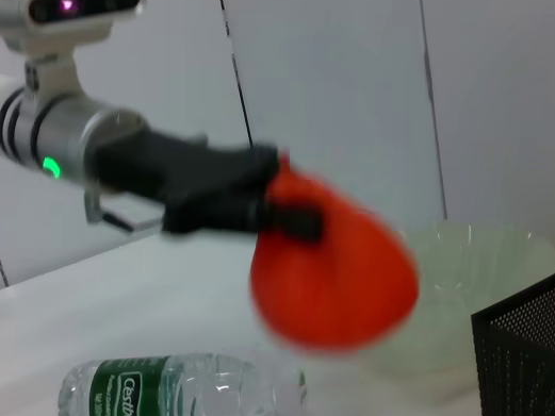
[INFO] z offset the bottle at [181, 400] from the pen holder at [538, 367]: 13.3 centimetres
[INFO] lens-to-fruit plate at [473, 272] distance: 60.7 centimetres
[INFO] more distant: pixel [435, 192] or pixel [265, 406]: pixel [435, 192]
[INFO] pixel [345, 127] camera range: 81.0 centimetres
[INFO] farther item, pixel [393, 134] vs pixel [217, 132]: pixel [217, 132]
